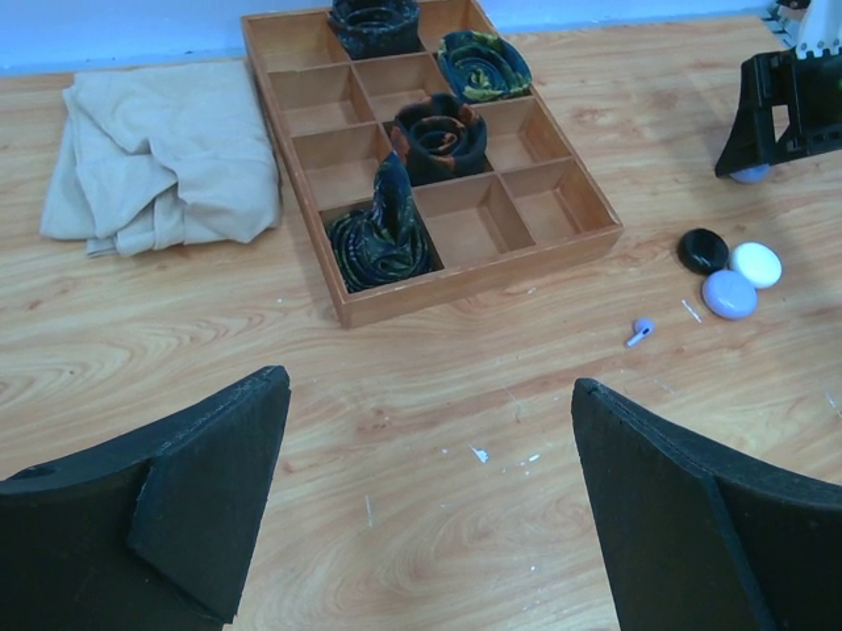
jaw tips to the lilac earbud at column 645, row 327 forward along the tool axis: 20.9 centimeters.
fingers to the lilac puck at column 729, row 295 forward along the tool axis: 24.6 centimeters.
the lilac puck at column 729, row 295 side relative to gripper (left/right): Right.
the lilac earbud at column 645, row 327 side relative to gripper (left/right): Right.
